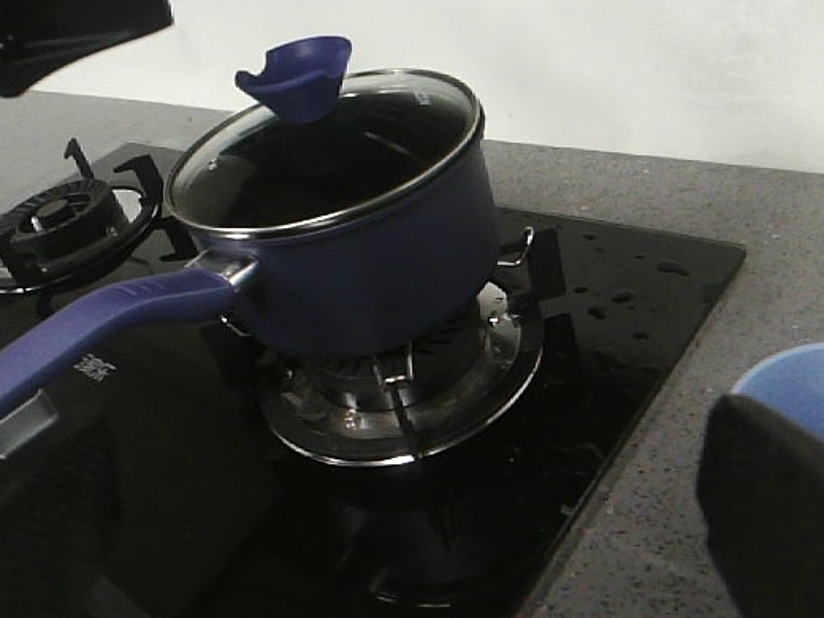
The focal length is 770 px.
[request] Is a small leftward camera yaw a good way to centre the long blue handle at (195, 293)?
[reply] Yes
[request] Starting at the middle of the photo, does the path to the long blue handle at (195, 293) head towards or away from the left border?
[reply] Towards
